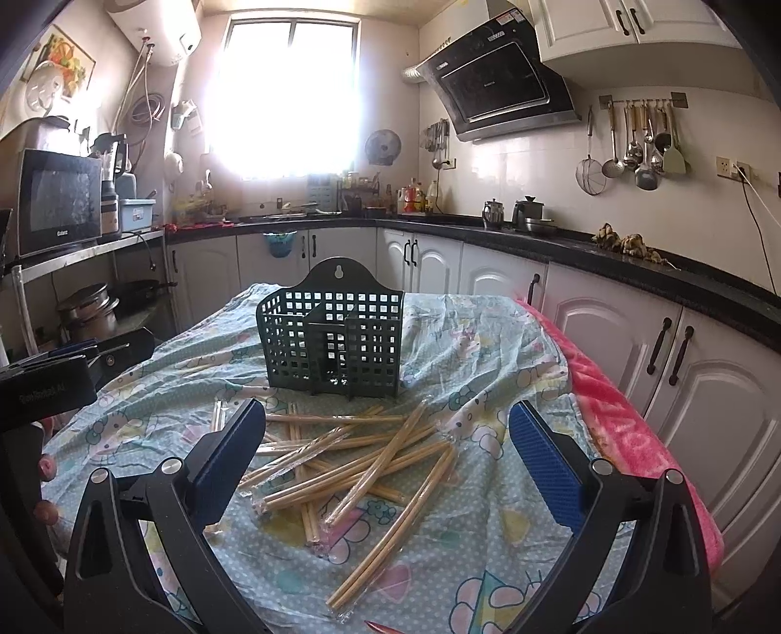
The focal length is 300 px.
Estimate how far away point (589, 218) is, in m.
1.014
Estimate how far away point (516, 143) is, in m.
1.295
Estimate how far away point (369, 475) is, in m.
0.231
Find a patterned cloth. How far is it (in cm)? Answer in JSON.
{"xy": [483, 544], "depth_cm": 17.1}
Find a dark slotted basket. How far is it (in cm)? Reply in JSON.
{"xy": [329, 331], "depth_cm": 33.8}
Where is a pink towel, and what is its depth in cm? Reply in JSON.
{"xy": [619, 430], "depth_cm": 27.8}
